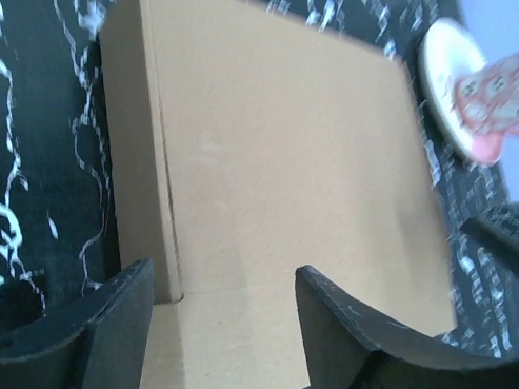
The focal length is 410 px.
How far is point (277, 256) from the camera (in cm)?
23.0
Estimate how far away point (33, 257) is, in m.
0.214
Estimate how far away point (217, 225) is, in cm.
21.0
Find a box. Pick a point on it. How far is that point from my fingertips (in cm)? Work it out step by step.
Where the fingertips would meet: at (226, 274), depth ≈ 14.9 cm
Box: at (268, 158), depth ≈ 24.1 cm
Ahead = object depth - fingertip depth = 24.1 - 14.9 = 9.2 cm
Right of the fingertips ≈ 2.4 cm
Down from the fingertips ≈ -5.6 cm
Straight-line distance = √(ahead² + right² + down²) = √(9.2² + 2.4² + (-5.6)²) = 11.0 cm
